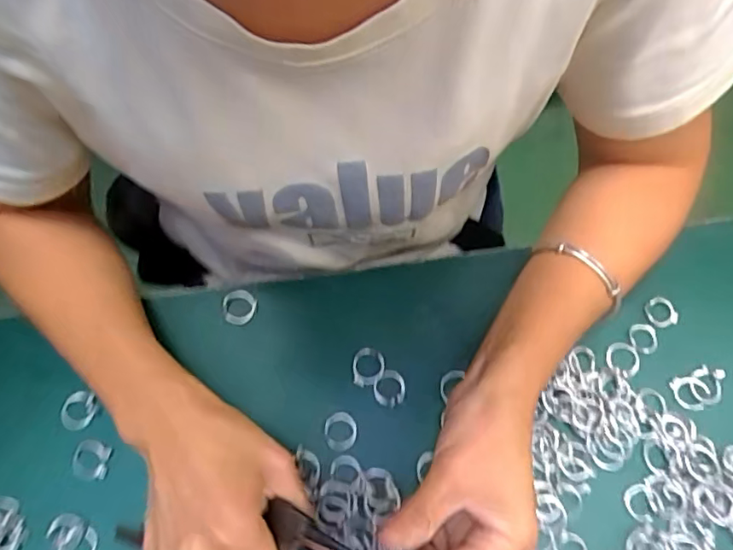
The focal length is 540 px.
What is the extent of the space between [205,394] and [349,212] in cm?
12.9

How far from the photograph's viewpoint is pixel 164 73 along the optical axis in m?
0.238

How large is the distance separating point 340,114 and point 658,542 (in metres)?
0.324

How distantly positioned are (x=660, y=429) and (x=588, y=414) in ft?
0.166

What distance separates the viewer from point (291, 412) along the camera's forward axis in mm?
380

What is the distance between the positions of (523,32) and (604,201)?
0.138m

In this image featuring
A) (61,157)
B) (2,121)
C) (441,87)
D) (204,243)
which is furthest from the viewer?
(204,243)

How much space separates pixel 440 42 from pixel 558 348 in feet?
0.567

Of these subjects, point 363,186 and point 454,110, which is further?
point 363,186

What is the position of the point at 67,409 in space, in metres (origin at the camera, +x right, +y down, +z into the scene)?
(-0.206, 0.093, 0.371)

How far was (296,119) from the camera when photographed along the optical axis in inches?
10.08

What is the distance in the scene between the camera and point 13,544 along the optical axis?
34.6cm

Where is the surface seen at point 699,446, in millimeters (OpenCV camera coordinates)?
(219, 112, 353)

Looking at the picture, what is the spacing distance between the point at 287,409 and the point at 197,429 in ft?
0.342

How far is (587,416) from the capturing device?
1.157 ft

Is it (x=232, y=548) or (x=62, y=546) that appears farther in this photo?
(x=62, y=546)

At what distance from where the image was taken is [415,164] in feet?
0.915

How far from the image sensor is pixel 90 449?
0.361 m

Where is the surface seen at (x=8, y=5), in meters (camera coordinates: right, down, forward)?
(-0.145, -0.109, 0.218)

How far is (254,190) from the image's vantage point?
0.931 feet

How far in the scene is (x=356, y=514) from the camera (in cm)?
34.7

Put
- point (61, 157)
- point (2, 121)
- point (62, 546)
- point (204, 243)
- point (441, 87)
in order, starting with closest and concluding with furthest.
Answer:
point (441, 87), point (2, 121), point (61, 157), point (62, 546), point (204, 243)

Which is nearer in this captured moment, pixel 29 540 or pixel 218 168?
pixel 218 168
